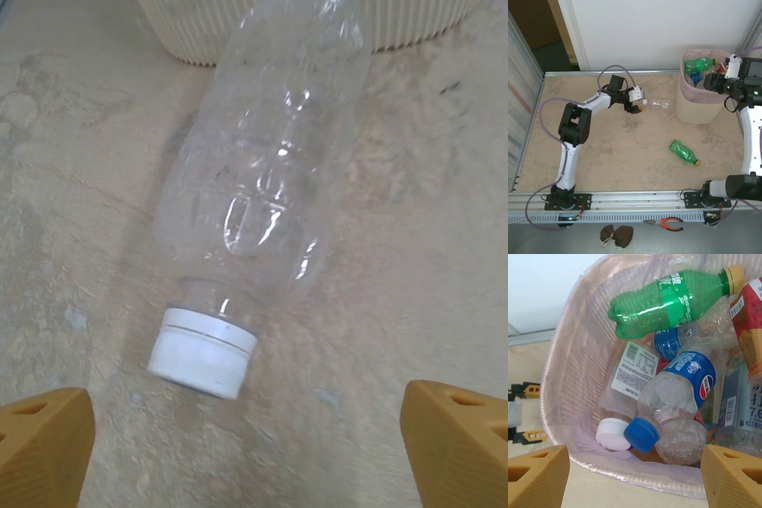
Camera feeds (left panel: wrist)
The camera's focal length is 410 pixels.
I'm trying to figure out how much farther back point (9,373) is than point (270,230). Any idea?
4.6 cm
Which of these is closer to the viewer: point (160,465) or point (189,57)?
point (160,465)
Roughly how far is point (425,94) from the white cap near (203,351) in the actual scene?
16.5 cm
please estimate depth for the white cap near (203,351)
11.9 cm
